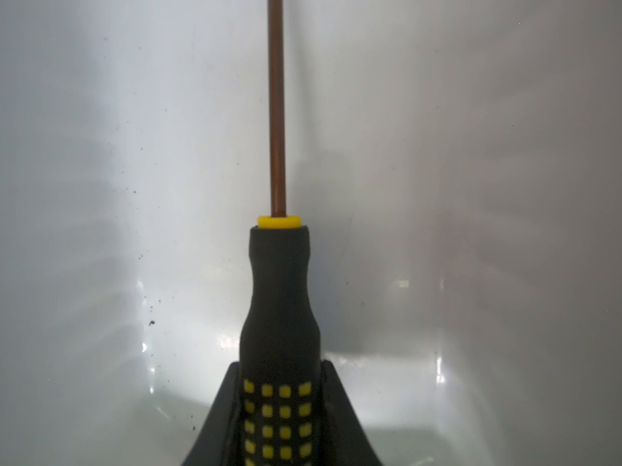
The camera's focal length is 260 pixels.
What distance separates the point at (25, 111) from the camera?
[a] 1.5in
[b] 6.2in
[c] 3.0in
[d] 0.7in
[c]
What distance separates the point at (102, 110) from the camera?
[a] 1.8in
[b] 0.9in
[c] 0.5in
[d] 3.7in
[d]
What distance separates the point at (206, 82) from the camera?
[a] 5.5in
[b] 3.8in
[b]
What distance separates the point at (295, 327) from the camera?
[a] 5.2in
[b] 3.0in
[b]
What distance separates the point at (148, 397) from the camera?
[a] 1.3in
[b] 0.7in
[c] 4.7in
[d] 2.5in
[c]
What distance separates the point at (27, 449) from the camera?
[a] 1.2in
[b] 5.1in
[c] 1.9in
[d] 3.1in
[d]
